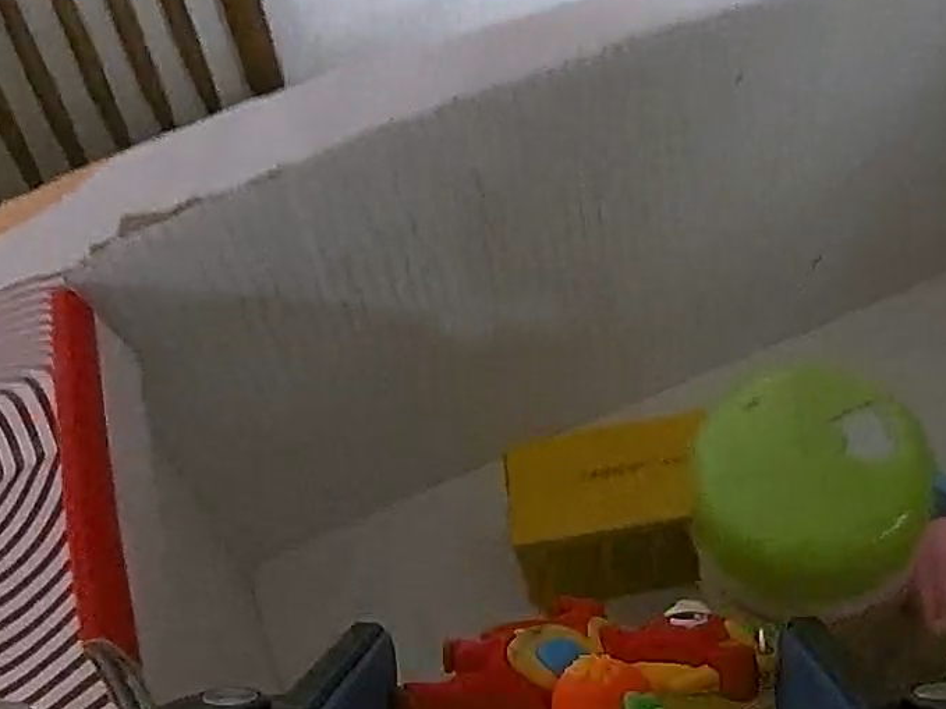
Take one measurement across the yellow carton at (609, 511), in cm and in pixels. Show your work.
Real size ≈ 4.2 cm
Edges: (597, 425), (621, 597)
Apparent size = √((621 - 597)² + (597 - 425)²) = 174 px
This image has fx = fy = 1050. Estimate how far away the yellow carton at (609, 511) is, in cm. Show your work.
Depth = focal length × real size / apparent size = 1050 × 4.2 / 174 = 25.3 cm
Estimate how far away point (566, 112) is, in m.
0.23
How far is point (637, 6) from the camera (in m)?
0.45
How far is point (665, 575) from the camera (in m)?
0.25
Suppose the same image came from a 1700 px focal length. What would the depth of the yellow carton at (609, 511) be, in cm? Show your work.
Depth = focal length × real size / apparent size = 1700 × 4.2 / 174 = 41.0 cm
